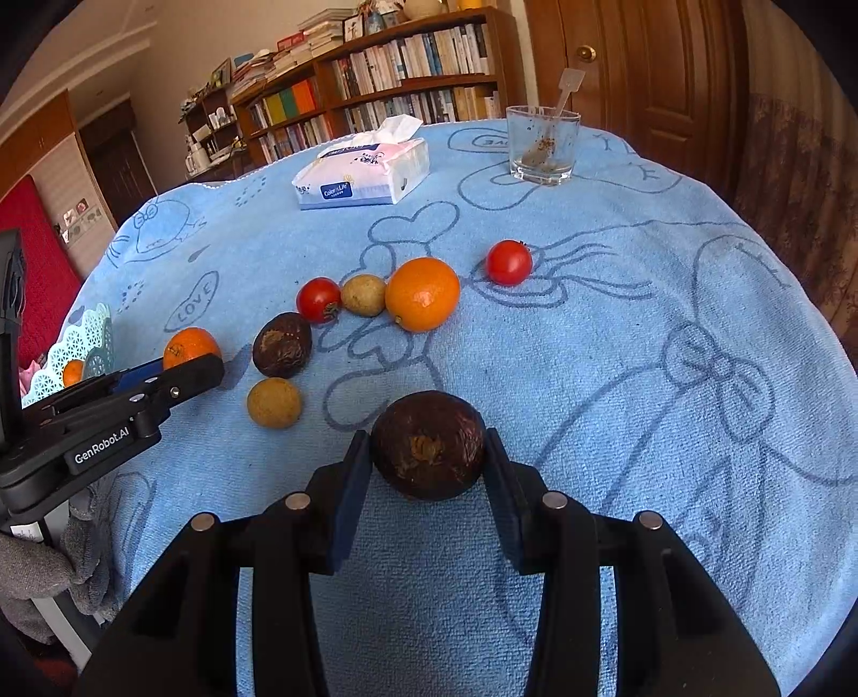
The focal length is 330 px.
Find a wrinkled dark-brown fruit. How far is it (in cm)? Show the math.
Position in the image: (427, 439)
Edge pixels: (370, 441), (483, 448)
Apparent size = sqrt((483 - 370)^2 + (448 - 441)^2) = 113 px
Physical size: about 3.9 cm
Depth = focal length * physical size / apparent size = 330 * 3.9 / 113 = 11.4 cm
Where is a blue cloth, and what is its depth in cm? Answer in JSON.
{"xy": [659, 366], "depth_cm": 13.4}
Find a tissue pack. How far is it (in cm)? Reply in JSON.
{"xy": [374, 168], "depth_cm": 26.5}
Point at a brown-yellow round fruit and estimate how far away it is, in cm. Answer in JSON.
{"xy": [272, 400], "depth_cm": 14.2}
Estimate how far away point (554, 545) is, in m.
0.062
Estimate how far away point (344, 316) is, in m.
0.199
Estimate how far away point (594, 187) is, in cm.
25.9
